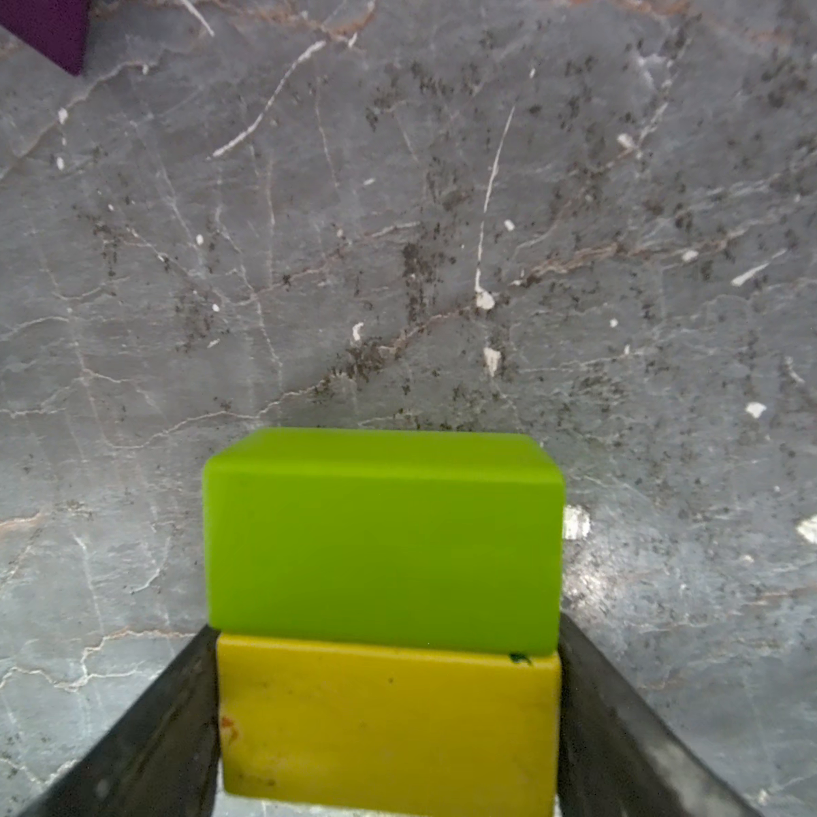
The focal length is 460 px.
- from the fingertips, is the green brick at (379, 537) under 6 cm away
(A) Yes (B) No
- (A) Yes
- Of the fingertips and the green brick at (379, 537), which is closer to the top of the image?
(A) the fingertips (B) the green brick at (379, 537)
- (B) the green brick at (379, 537)
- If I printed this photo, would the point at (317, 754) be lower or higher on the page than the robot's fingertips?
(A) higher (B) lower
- (B) lower
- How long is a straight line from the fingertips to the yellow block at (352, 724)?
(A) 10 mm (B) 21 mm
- (B) 21 mm
